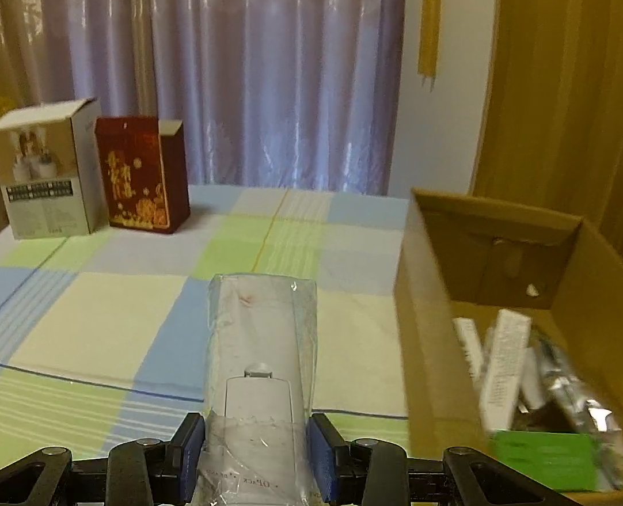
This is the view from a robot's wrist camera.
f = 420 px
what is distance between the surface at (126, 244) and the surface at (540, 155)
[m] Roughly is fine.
Straight line: 0.68 m.
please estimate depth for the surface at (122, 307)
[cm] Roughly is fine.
That's 43 cm.
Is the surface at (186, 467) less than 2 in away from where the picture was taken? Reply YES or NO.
NO
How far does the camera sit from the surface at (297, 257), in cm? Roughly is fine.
Around 54 cm.
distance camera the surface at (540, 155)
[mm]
Roughly 671 mm from the viewpoint.
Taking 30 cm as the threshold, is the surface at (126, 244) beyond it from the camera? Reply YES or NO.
YES
